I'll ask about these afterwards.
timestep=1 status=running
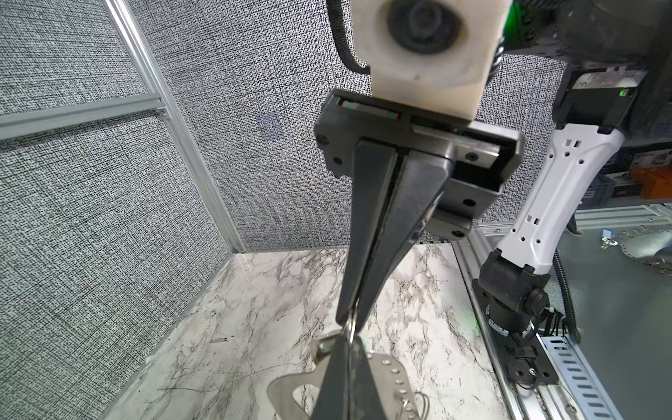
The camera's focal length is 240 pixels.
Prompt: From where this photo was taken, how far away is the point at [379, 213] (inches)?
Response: 4.2

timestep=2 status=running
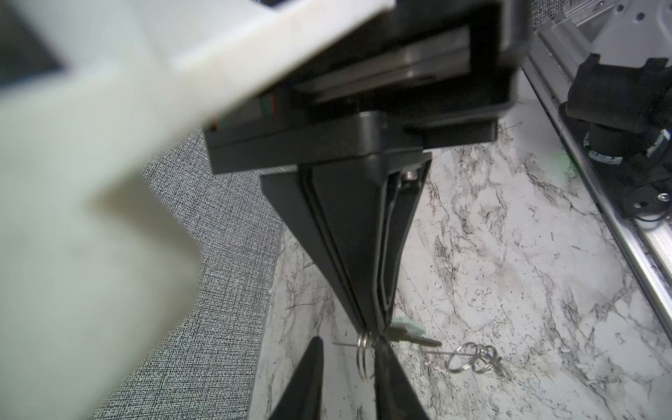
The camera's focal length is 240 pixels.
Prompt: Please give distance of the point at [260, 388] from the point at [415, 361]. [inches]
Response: 15.9

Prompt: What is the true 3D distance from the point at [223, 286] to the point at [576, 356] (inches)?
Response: 27.4

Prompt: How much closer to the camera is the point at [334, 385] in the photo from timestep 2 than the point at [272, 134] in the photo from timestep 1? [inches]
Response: 7.9

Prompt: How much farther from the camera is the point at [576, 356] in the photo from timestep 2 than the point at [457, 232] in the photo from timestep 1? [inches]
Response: 4.9

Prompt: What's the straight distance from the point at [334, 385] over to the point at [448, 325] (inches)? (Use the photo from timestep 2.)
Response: 9.6

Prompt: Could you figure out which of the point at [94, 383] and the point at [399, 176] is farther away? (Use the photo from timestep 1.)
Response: point at [94, 383]

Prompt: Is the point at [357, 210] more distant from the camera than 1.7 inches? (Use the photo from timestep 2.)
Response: yes

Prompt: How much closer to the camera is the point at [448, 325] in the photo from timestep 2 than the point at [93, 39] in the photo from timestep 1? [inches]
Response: 5.1

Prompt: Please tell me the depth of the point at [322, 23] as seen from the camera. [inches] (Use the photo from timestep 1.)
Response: 19.9

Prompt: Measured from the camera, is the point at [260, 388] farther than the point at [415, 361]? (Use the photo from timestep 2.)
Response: yes

